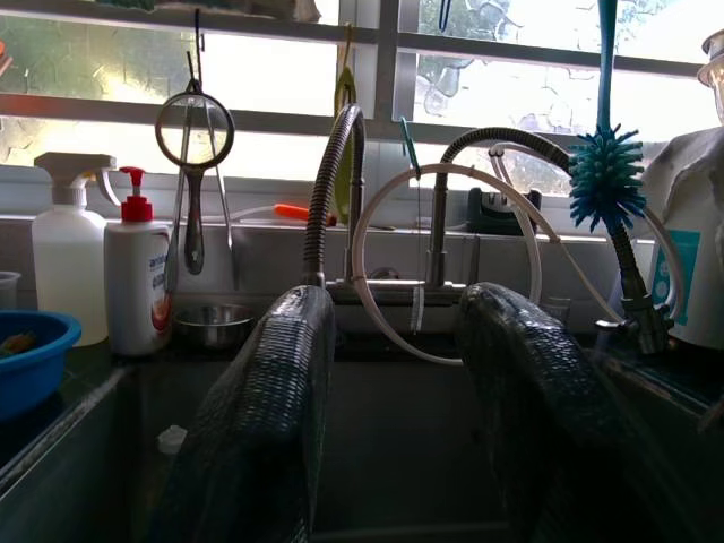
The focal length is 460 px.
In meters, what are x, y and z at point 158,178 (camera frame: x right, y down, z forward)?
(-0.233, -0.099, 0.504)

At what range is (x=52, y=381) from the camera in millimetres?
354

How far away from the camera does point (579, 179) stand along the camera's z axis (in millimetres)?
384

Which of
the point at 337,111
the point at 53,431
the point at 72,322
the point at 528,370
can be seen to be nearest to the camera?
the point at 528,370

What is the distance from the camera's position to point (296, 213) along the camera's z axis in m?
0.578

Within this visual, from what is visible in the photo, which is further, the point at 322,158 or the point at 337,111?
the point at 337,111

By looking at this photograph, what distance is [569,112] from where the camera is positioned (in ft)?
2.016

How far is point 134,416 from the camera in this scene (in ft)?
1.477

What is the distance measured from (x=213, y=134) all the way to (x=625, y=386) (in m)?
0.542

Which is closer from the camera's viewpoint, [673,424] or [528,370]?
[528,370]

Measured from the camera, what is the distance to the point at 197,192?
503 millimetres

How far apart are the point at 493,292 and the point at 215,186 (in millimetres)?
488

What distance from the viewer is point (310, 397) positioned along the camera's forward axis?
64mm

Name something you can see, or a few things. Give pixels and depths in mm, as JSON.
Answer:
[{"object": "faucet", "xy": [322, 199], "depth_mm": 334}]

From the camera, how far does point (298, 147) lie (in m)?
0.570

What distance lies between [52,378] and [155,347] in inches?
4.75

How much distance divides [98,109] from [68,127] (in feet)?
0.140

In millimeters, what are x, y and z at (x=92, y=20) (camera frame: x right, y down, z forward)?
(-307, -274, 502)
